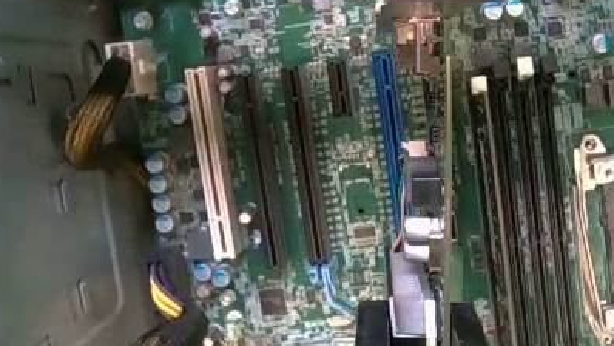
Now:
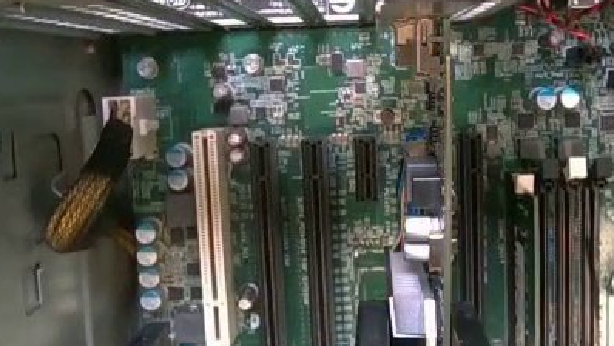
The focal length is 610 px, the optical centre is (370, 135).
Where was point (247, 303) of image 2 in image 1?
[247, 217]
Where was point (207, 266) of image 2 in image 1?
[209, 186]
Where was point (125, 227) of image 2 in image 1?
[137, 162]
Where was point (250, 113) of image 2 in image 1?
[235, 51]
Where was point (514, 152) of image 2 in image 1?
[471, 63]
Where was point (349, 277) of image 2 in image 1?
[336, 189]
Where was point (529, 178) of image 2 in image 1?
[482, 79]
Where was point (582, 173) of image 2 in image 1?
[529, 70]
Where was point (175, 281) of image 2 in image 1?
[184, 207]
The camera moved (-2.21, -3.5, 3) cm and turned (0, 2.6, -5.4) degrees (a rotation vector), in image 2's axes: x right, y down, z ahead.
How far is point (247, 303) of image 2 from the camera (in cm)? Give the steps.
In image 1: (247, 217)
Lens distortion: small
Without the rotation = (247, 217) rotated by (0, -2.6, 5.4) degrees = (211, 204)
Parallax in y = 204 − 303 = -99 px
Pixels from centre = 204 − 135 = 69 px
Depth = (focal length × move down − pixels from centre × move ahead) ÷ parallax = (610 × (-3.5) − 69 × 3) ÷ (-99) = (-2135 − 207) ÷ (-99) = -2342 ÷ (-99) = 23.7 cm
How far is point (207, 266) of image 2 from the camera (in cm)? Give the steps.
In image 1: (209, 186)
Lens distortion: small
Without the rotation = (209, 186) rotated by (0, -2.6, 5.4) degrees = (175, 170)
Parallax in y = 170 − 266 = -96 px
Pixels from centre = 170 − 135 = 35 px
Depth = (focal length × move down − pixels from centre × move ahead) ÷ parallax = (610 × (-3.5) − 35 × 3) ÷ (-96) = (-2135 − 105) ÷ (-96) = -2240 ÷ (-96) = 23.3 cm
